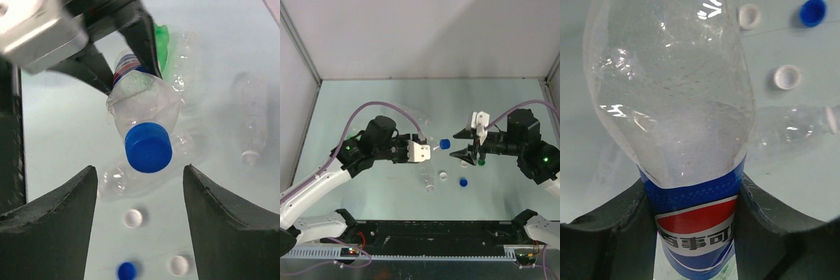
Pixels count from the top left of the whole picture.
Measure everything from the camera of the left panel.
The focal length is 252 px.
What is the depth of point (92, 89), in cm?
54.0
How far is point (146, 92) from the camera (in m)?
0.19
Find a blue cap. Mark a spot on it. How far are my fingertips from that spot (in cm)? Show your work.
Where the fingertips would meet: pixel (139, 170), depth ≈ 14.9 cm
Blue cap: pixel (147, 146), depth ≈ 15.6 cm
Ahead = object depth − fingertip depth = 15.6 − 14.9 = 0.7 cm
Right of the fingertips ≈ 0.5 cm
Down from the fingertips ≈ -1.4 cm
Total distance = √(ahead² + right² + down²) = √(0.7² + 0.5² + (-1.4)²) = 1.6 cm
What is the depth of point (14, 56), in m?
0.13
